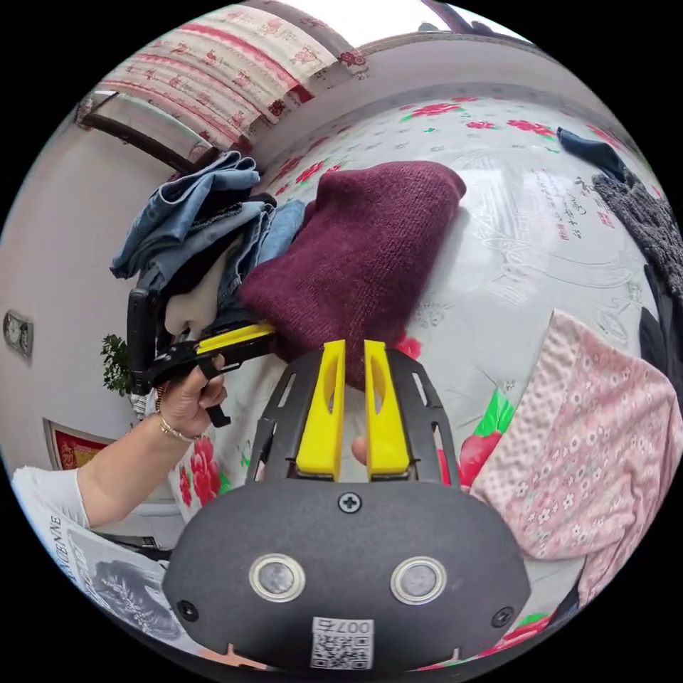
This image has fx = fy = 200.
Prompt: Camera-to-spot at (492, 370) range? (in mm) Return JSON.
Response: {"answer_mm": 150}

Prompt: How far is the spot at (221, 361) from where the picture was taken? (in mm) Return JSON.
Response: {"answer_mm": 189}

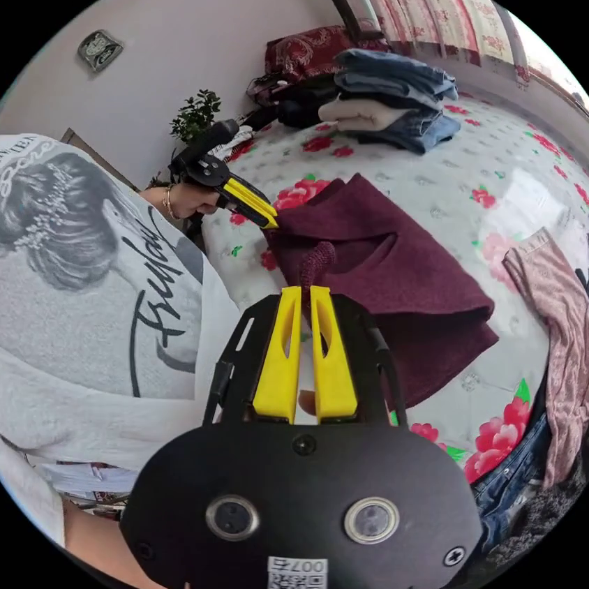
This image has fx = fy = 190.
Prompt: Camera-to-spot at (430, 340) range? (in mm) Return JSON.
Response: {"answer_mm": 247}

Prompt: How far is the spot at (384, 217) from where the picture was taken? (in mm) Return JSON.
Response: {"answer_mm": 349}

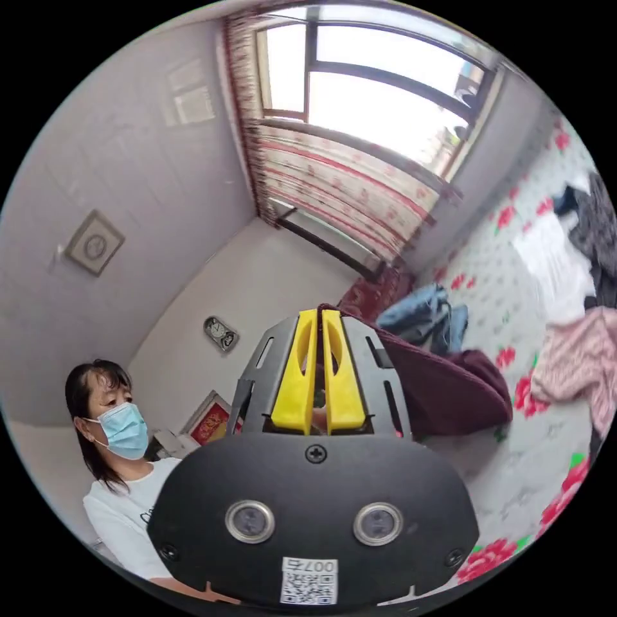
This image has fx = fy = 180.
Prompt: Camera-to-spot at (173, 277) range? (in mm) Return JSON.
Response: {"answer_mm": 2233}

Prompt: How far is the spot at (344, 241) from where the picture was taken? (in mm) Return JSON.
Response: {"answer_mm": 2245}

